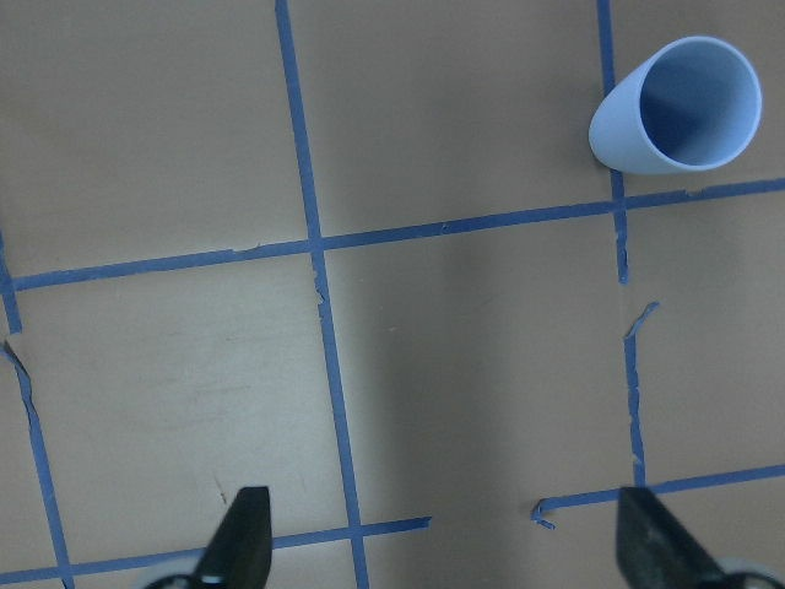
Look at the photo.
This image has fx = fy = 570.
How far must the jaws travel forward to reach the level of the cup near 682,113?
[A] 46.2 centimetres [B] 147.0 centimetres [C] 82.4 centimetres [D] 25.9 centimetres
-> D
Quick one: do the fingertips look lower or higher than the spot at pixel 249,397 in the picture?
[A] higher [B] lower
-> B
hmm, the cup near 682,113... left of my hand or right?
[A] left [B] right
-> B
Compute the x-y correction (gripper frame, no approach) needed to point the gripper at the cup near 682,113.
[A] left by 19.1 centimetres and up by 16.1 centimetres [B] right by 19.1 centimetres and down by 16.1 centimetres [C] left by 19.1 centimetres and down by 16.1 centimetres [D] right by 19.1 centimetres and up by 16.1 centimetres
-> D
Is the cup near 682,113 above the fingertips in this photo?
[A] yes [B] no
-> A
